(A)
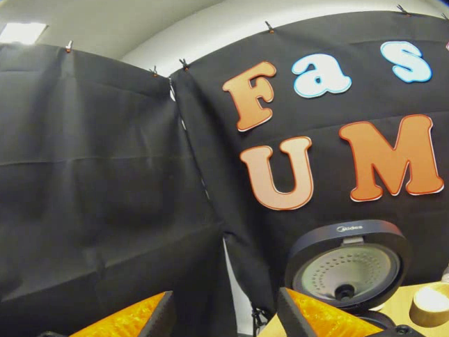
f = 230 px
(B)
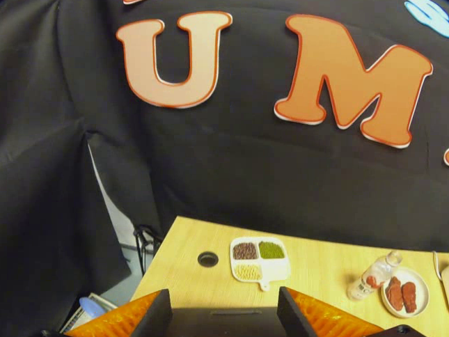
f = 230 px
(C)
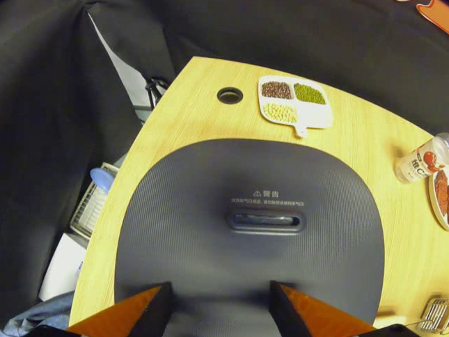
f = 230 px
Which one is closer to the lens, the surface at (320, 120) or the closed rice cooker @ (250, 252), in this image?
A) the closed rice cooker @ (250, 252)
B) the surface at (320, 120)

A) the closed rice cooker @ (250, 252)

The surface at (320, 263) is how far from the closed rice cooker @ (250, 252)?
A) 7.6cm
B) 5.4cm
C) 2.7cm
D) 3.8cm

B) 5.4cm

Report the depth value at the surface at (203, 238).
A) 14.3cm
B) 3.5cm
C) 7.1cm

A) 14.3cm

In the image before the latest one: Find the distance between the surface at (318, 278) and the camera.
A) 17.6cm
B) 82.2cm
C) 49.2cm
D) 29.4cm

C) 49.2cm

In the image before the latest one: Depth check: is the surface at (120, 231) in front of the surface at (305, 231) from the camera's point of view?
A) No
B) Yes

A) No

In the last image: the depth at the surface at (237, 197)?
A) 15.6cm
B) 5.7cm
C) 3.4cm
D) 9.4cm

A) 15.6cm

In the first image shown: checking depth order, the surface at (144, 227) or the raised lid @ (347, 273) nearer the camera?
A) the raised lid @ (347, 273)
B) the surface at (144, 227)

A) the raised lid @ (347, 273)

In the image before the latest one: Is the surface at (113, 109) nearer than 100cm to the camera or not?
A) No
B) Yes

B) Yes

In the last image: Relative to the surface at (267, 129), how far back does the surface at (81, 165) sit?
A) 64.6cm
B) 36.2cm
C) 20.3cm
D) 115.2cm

B) 36.2cm

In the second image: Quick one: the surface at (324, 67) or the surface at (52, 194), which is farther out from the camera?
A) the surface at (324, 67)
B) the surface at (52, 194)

B) the surface at (52, 194)

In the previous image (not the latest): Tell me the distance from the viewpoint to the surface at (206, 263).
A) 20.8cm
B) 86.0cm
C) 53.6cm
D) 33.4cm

C) 53.6cm

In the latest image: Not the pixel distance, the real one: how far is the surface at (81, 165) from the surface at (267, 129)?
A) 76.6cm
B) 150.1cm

A) 76.6cm

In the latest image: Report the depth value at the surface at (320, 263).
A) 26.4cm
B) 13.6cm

B) 13.6cm

